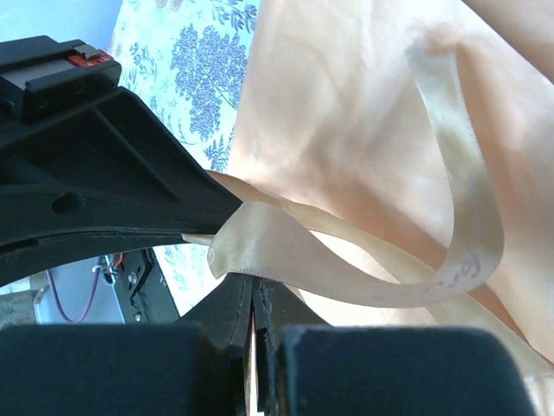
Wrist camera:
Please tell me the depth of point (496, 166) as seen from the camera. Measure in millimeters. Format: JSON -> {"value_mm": 136}
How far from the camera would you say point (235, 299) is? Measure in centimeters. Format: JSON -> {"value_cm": 9.2}
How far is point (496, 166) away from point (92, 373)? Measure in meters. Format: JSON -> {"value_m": 0.144}
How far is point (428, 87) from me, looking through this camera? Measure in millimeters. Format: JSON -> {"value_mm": 140}
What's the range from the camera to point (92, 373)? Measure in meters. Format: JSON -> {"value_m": 0.030}
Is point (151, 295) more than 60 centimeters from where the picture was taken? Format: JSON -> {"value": false}
